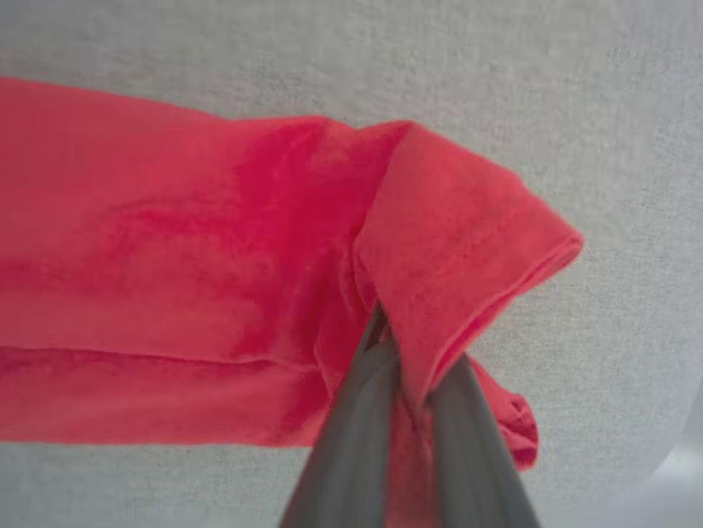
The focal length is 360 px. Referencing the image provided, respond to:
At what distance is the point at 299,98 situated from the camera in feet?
0.454

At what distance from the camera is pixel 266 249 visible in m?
0.147

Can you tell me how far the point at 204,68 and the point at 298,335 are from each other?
4.08 inches

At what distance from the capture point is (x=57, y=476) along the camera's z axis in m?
0.162

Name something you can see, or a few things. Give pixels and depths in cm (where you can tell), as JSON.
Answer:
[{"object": "tabletop", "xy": [586, 88], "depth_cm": 15.6}, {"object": "garment", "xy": [146, 242]}]

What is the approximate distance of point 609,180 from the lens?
169 millimetres

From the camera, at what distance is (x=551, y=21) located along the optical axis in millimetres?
147

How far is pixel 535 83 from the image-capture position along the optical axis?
15.2cm

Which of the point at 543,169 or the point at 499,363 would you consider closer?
the point at 543,169

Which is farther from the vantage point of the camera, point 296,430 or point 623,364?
point 623,364

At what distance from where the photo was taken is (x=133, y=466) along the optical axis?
0.562 ft

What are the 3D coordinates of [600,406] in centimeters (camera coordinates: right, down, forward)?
(15.0, 8.7, 20.1)

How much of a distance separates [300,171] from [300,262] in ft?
0.114

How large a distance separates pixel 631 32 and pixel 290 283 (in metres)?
0.197

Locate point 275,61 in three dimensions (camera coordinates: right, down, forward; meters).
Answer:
(-0.027, -0.074, 0.136)

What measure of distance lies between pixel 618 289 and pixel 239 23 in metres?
0.222

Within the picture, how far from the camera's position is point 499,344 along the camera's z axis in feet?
0.603

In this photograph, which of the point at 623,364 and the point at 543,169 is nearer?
the point at 543,169
